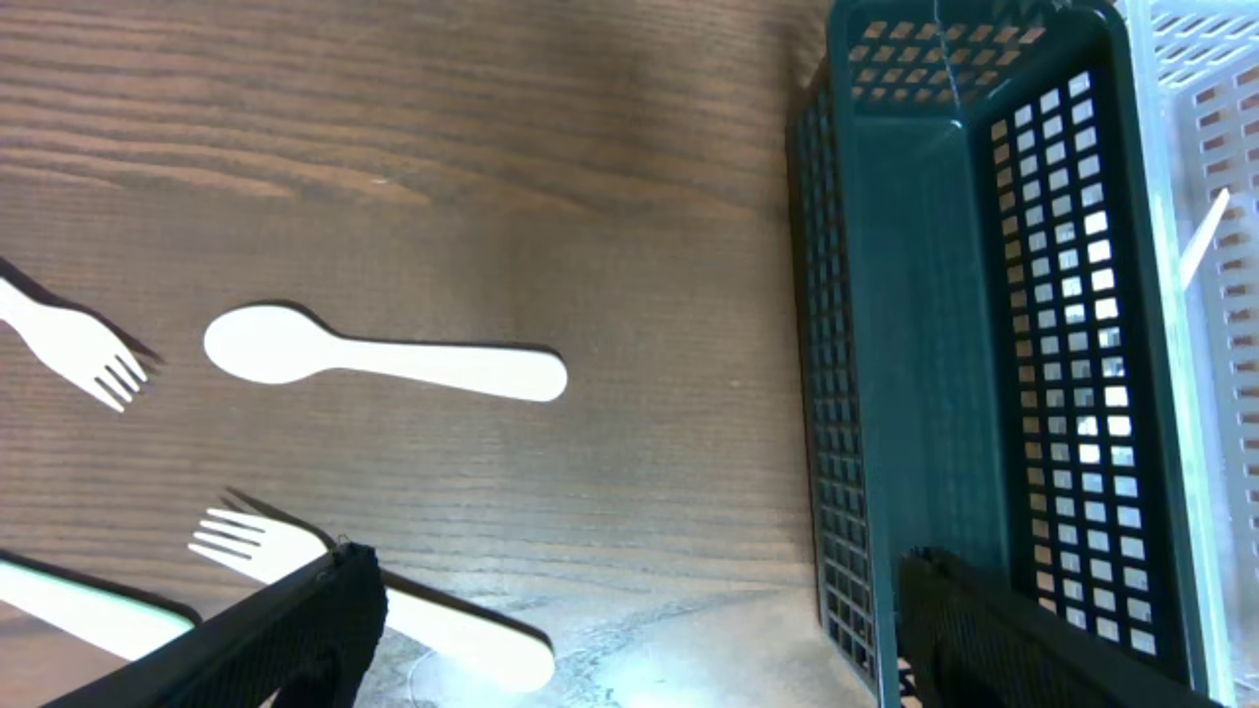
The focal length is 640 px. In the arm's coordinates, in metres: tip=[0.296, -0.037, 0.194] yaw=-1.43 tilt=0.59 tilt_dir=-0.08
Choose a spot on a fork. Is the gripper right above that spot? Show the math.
Fork: pixel (81, 351)
Where the gripper would land: (567, 478)
Error right in the picture ~ -0.210 m
Error up in the picture ~ 0.055 m
Picture right, in the arm's axes = (cos(yaw), sin(yaw)) = (cos(-1.43), sin(-1.43)) = (0.140, -0.990)
Picture up, in the arm's axes = (-sin(yaw), cos(yaw)) = (0.990, 0.140)
Move = error right * picture right + error up * picture up = -0.210 * (0.140, -0.990) + 0.055 * (0.990, 0.140) = (0.025, 0.216) m
Target = tip + move = (0.296, -0.037) + (0.025, 0.216) = (0.321, 0.179) m
Distance to move = sqrt(0.025**2 + 0.216**2) = 0.217 m
Lined up (within 0.02 m)? 0.217 >= 0.02, so no
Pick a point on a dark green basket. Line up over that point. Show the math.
Dark green basket: pixel (986, 354)
Where the gripper would land: (567, 478)
Error right in the picture ~ 0.213 m
Error up in the picture ~ 0.062 m
Picture right, in the arm's axes = (cos(yaw), sin(yaw)) = (cos(-1.43), sin(-1.43)) = (0.140, -0.990)
Picture up, in the arm's axes = (-sin(yaw), cos(yaw)) = (0.990, 0.140)
Move = error right * picture right + error up * picture up = 0.213 * (0.140, -0.990) + 0.062 * (0.990, 0.140) = (0.091, -0.202) m
Target = tip + move = (0.296, -0.037) + (0.091, -0.202) = (0.387, -0.239) m
Distance to move = sqrt(0.091**2 + (-0.202)**2) = 0.222 m
Already lined up (within 0.02 m)? 0.222 >= 0.02, so no
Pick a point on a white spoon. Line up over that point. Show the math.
White spoon: pixel (268, 345)
Where the gripper would land: (567, 478)
Error right in the picture ~ -0.135 m
Error up in the picture ~ 0.060 m
Picture right, in the arm's axes = (cos(yaw), sin(yaw)) = (cos(-1.43), sin(-1.43)) = (0.140, -0.990)
Picture up, in the arm's axes = (-sin(yaw), cos(yaw)) = (0.990, 0.140)
Move = error right * picture right + error up * picture up = -0.135 * (0.140, -0.990) + 0.060 * (0.990, 0.140) = (0.040, 0.142) m
Target = tip + move = (0.296, -0.037) + (0.040, 0.142) = (0.336, 0.105) m
Distance to move = sqrt(0.040**2 + 0.142**2) = 0.148 m
Already lined up (within 0.02 m)? 0.148 >= 0.02, so no
